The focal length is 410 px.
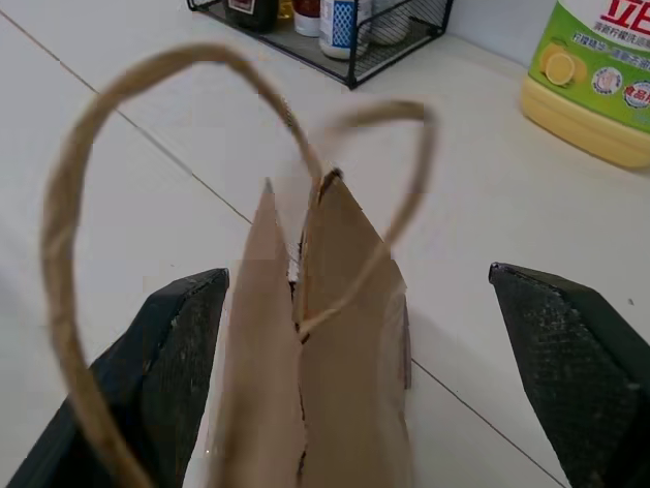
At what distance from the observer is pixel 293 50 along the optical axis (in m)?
0.481

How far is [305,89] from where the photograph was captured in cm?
43.3

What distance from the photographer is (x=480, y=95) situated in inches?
17.28

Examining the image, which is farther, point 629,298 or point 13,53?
point 13,53

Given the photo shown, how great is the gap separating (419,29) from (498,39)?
0.096 metres

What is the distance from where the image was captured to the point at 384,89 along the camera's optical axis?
17.30 inches

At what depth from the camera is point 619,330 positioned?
2.62 inches

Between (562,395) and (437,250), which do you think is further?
(437,250)

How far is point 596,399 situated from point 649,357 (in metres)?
0.010

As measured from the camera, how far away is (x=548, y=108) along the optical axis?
0.388 m

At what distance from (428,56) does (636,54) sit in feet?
0.721

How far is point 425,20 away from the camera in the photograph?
0.512m

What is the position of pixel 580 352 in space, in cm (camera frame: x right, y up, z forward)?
(4.3, -1.8, 6.9)

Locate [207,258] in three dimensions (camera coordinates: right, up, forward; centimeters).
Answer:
(-8.5, -1.1, 29.3)

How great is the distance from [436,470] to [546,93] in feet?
1.128

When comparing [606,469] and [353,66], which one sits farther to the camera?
[353,66]

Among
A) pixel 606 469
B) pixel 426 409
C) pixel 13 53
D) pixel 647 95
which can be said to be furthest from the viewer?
pixel 13 53

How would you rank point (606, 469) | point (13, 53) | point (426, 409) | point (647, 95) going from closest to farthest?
point (606, 469), point (426, 409), point (647, 95), point (13, 53)

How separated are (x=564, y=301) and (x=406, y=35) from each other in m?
0.507

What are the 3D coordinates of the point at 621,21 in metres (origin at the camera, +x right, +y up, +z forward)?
(0.227, 0.170, 0.312)

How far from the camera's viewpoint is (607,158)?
375mm

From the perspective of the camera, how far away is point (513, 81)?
0.457 m
